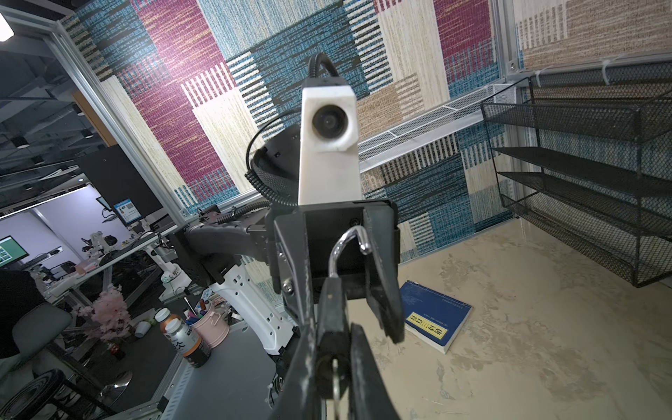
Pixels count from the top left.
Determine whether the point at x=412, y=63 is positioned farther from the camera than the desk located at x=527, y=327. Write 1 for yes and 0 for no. 1
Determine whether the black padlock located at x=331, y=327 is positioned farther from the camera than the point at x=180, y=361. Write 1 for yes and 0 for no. 0
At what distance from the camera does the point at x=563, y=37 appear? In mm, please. About 492 mm.
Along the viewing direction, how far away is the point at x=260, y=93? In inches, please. About 25.1 in.
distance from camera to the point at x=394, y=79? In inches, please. About 25.5 in.
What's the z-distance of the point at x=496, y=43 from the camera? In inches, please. About 24.7 in.
